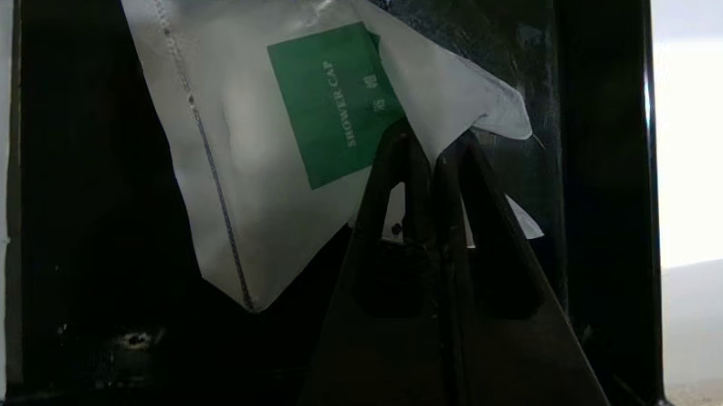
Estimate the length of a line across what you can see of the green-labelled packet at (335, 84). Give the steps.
Real span ~ 3.3 cm
Edge pixels: (320, 33), (362, 168)
Span in the image = sqrt((362 - 320)**2 + (168 - 33)**2) = 141 px
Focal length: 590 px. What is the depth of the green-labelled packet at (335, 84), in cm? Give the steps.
Depth = focal length * real span / span in the image = 590 * 3.3 / 141 = 13.8 cm
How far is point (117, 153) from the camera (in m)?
0.146
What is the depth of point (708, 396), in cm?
17.4
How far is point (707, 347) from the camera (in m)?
0.209
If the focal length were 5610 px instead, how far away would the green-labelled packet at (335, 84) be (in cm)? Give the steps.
Depth = focal length * real span / span in the image = 5610 * 3.3 / 141 = 131.3 cm
